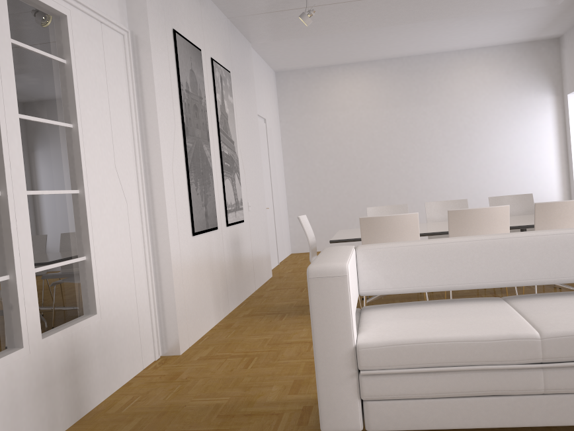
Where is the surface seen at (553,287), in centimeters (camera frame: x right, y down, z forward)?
(267, 71, 583)

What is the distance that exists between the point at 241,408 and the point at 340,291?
1189mm

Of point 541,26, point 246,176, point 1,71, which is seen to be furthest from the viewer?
point 541,26

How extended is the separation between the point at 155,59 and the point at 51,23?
3.68ft

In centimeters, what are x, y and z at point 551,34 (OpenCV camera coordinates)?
(457, -313, 1007)

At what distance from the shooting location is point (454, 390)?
2.44 metres

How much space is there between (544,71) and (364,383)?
9.66 m

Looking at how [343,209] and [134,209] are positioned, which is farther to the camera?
[343,209]

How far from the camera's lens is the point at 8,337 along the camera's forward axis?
2.86 meters

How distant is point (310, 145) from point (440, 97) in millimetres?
2561

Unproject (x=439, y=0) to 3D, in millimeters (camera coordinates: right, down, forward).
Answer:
(1839, -2593, 7034)

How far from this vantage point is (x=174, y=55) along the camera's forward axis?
4.99 metres

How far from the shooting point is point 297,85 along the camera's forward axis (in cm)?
1119

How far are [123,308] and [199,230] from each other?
1.35m

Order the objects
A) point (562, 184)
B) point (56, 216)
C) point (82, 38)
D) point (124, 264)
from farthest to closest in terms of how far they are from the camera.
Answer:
point (562, 184) → point (124, 264) → point (82, 38) → point (56, 216)

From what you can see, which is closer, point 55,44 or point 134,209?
point 55,44

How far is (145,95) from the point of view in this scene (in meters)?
4.50

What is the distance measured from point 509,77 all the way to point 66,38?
29.3 ft

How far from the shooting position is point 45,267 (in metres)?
3.21

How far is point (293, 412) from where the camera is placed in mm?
3151

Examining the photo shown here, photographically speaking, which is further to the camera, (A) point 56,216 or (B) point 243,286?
(B) point 243,286

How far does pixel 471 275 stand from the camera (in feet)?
9.87

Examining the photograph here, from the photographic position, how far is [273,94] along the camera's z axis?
10.8 meters
